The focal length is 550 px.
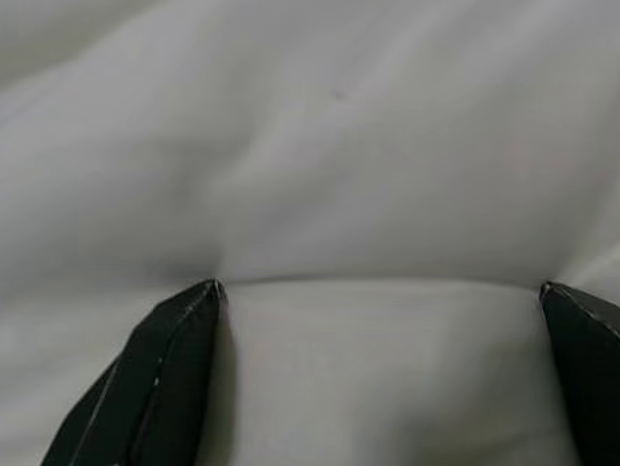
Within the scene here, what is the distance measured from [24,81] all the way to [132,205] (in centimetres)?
3.3

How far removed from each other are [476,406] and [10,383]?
3.27 inches

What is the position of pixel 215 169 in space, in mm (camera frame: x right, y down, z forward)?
(-17, -12, 99)

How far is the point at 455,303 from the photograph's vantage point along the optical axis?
94mm

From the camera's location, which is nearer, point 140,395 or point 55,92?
point 140,395

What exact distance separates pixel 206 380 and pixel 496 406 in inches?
1.94

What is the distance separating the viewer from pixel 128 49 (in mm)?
101

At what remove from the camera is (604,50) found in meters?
0.10

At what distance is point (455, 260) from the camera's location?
0.10 metres

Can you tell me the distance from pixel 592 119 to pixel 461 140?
0.03 metres

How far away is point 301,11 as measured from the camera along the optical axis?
0.10 meters

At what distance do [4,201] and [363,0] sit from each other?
7.4 centimetres

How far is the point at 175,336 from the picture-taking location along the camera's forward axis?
84 millimetres

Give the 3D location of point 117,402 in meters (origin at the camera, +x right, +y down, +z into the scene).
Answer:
(-0.026, 0.023, 0.074)

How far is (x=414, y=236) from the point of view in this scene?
0.10 metres

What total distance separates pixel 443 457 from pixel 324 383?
0.02 metres

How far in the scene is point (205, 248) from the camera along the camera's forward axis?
0.339 ft

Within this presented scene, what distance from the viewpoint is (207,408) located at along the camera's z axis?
0.09 meters

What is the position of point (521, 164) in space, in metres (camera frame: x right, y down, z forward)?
(0.039, -0.012, 0.097)
